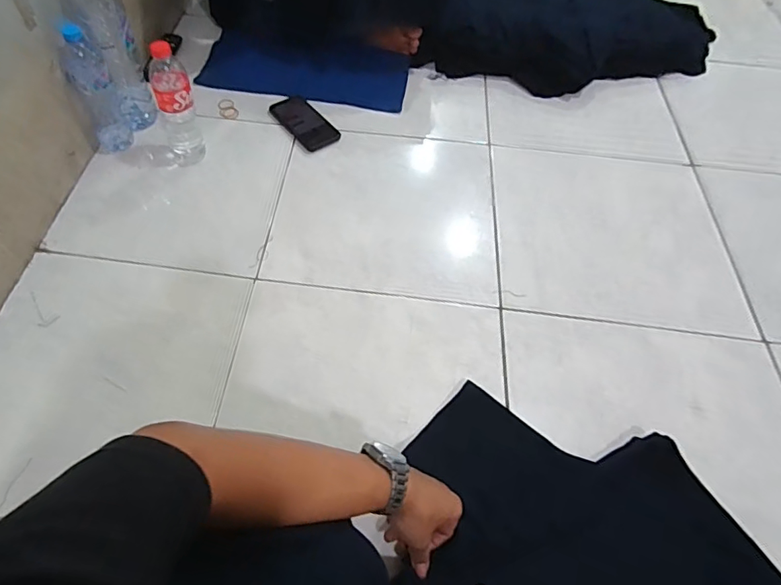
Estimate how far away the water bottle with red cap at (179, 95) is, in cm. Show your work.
Opposite edges: (156, 40), (194, 163)
Physical size parallel to the image plane ≈ 23.2 cm
Size in the image = √((194 - 156)² + (163 - 40)²) = 129 px
Focal length ≈ 490 px
Distance = focal length · physical size / size in the image = 490 · 23.2 / 129 = 88.1 cm
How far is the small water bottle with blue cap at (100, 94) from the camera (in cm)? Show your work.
Opposite edges: (62, 21), (124, 151)
Physical size parallel to the image plane ≈ 26.1 cm
Size in the image = √((124 - 62)² + (151 - 21)²) = 144 px
Distance = focal length · physical size / size in the image = 490 · 26.1 / 144 = 88.8 cm
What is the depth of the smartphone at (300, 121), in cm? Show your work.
Opposite edges: (279, 101), (328, 147)
Physical size parallel to the image plane ≈ 14.2 cm
Size in the image = √((328 - 279)² + (147 - 101)²) = 67 px
Distance = focal length · physical size / size in the image = 490 · 14.2 / 67 = 103.9 cm
